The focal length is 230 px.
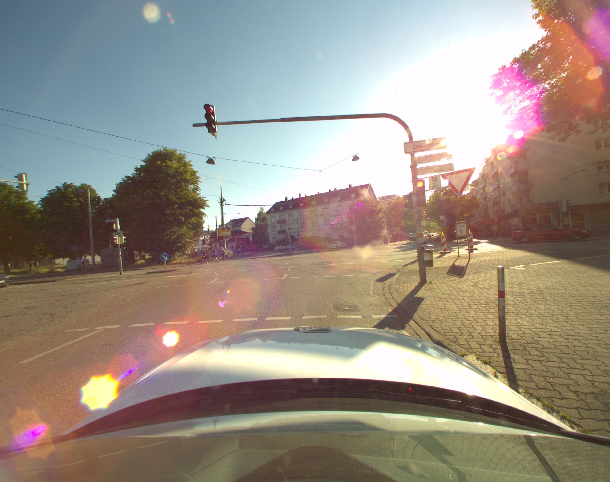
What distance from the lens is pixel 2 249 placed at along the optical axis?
1341 inches

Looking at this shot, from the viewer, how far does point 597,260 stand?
24.7 feet

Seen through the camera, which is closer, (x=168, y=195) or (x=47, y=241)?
(x=168, y=195)

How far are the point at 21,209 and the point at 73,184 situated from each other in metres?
7.36

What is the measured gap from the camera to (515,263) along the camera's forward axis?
329 inches

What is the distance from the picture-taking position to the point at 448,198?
3984 centimetres

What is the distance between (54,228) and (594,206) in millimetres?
74793

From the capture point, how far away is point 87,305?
731cm

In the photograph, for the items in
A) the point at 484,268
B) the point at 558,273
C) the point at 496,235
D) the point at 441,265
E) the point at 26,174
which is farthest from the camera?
the point at 496,235

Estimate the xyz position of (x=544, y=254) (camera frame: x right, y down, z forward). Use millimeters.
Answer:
(10408, 653, 10115)

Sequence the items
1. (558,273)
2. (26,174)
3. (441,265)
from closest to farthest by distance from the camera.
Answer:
(558,273) → (441,265) → (26,174)

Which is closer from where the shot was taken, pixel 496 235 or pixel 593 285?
pixel 593 285

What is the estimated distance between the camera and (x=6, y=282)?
14832 millimetres

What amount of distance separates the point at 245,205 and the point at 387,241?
28.9 metres

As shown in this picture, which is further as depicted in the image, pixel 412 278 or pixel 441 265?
pixel 441 265

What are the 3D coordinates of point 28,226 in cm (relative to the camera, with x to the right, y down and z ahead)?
(-4285, -190, 3477)

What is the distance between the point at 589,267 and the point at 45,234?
182 feet

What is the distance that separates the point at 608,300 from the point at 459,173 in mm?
3891

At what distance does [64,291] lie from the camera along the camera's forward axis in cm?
1091

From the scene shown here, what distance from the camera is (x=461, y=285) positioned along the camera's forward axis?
6103 mm

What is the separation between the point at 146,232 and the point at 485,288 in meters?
36.5

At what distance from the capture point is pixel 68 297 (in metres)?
9.23

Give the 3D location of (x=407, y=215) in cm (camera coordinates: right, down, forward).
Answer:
(3220, -796, 7524)
